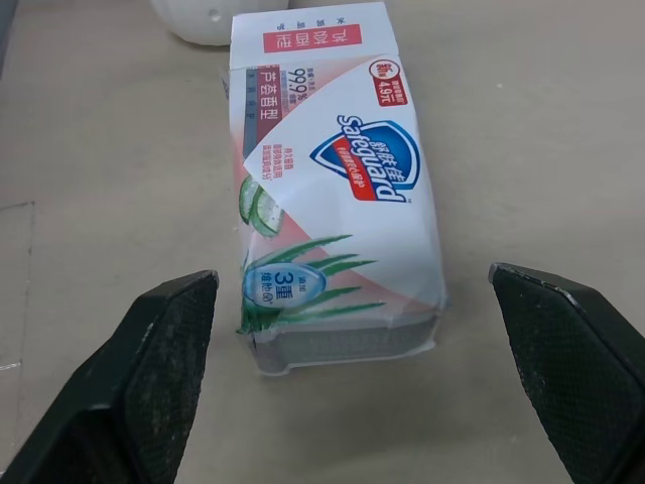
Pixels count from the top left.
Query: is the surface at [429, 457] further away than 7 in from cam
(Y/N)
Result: N
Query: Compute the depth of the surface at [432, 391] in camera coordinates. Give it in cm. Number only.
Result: 10.9
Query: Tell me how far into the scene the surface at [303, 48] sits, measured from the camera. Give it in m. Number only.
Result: 0.137
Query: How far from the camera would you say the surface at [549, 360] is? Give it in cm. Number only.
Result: 7.6
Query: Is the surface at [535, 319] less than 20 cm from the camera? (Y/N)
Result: Y
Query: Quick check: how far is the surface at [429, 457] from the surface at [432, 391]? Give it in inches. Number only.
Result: 0.6
